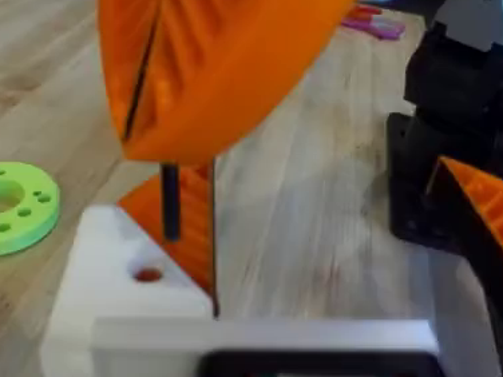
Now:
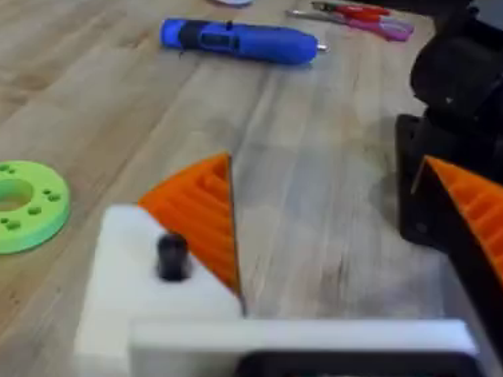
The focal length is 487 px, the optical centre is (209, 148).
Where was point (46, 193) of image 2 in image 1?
[36, 194]
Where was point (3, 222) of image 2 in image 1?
out of view
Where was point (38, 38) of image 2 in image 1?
[28, 38]
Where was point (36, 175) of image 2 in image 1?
[26, 177]
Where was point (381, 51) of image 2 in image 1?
[373, 50]
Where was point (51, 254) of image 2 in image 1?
[41, 256]
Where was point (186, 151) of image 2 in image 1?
hidden
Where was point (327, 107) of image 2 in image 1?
[318, 106]
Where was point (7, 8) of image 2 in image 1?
out of view
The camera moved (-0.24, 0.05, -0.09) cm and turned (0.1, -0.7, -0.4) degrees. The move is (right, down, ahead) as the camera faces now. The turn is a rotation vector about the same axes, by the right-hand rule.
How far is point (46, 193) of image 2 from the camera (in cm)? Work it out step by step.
Match in image 1: (36, 194)
Lens distortion: small
Without the rotation = (36, 194) rotated by (-0.1, 0.7, 0.4) degrees = (42, 193)
Shift in x = 42 - 46 = -4 px, too small to triangulate
Depth ≈ 38.5 cm
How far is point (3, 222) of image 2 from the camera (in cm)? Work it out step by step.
Match in image 1: out of view, so can't triangulate
Depth ≈ 35.6 cm
